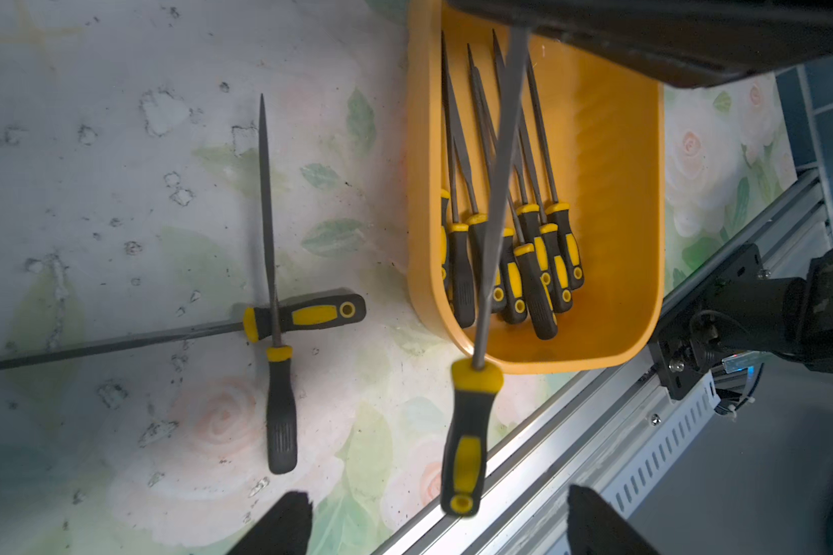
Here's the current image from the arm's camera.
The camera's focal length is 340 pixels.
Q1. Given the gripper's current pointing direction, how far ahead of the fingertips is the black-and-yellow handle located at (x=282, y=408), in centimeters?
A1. Looks like 6.3 centimeters.

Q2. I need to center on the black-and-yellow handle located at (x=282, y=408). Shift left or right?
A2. Left, as far as I can tell.

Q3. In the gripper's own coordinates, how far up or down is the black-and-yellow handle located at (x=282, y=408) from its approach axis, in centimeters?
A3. It's 3.3 centimeters down in the gripper's frame.

